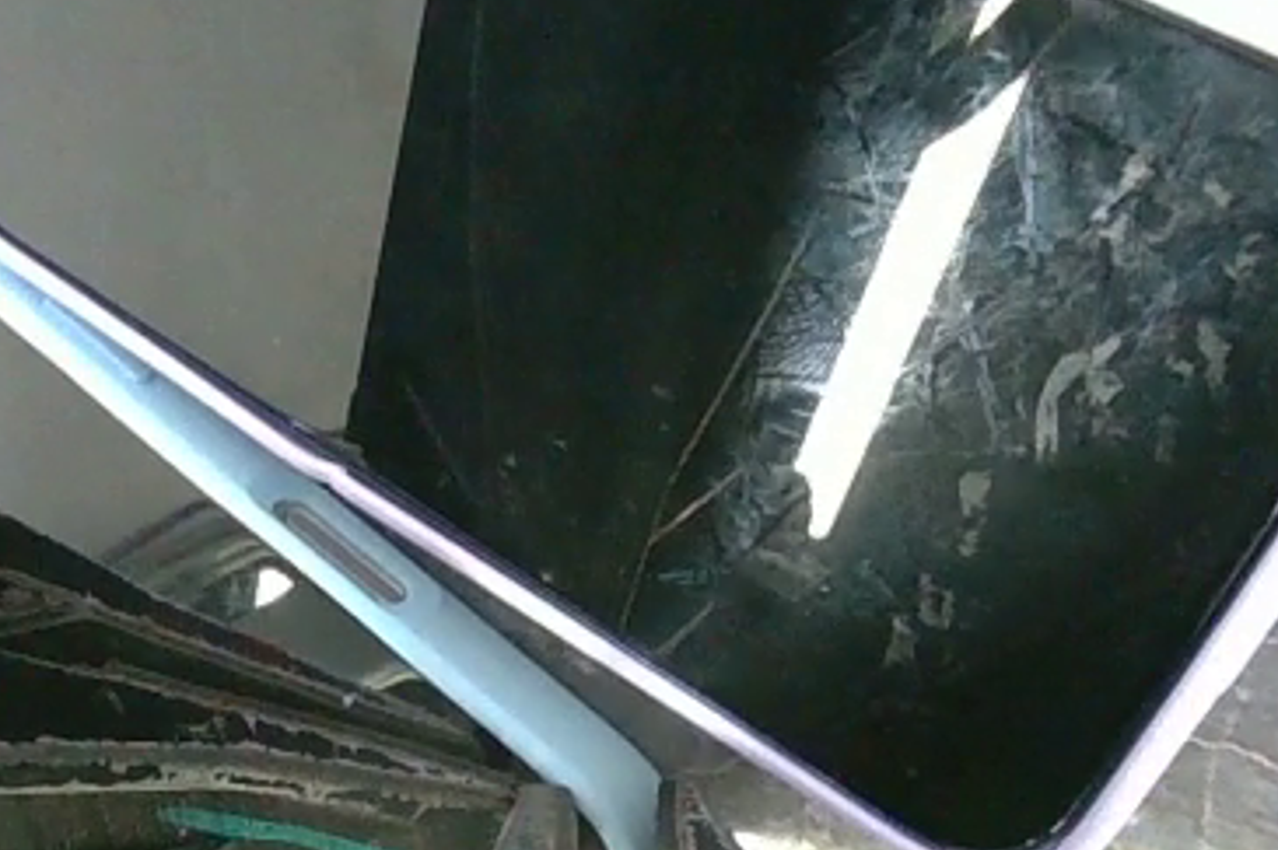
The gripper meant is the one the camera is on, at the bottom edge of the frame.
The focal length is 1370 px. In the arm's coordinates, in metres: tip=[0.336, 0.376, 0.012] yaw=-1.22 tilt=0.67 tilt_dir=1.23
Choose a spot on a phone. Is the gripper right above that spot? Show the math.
Phone: pixel (880, 285)
Where the gripper would land: (627, 810)
Gap right in the picture ~ 0.028 m
Gap up in the picture ~ 0.062 m
Picture right, in the arm's axes = (cos(yaw), sin(yaw)) = (cos(-1.22), sin(-1.22)) = (0.344, -0.939)
Picture up, in the arm's axes = (-sin(yaw), cos(yaw)) = (0.939, 0.344)
Move = gap right * picture right + gap up * picture up = 0.028 * (0.344, -0.939) + 0.062 * (0.939, 0.344) = (0.068, -0.005) m
Target = tip + move = (0.336, 0.376) + (0.068, -0.005) = (0.404, 0.371) m
Length of the move = sqrt(0.068**2 + (-0.005)**2) = 0.068 m
Lined up (within 0.02 m)? 0.068 >= 0.02, so no
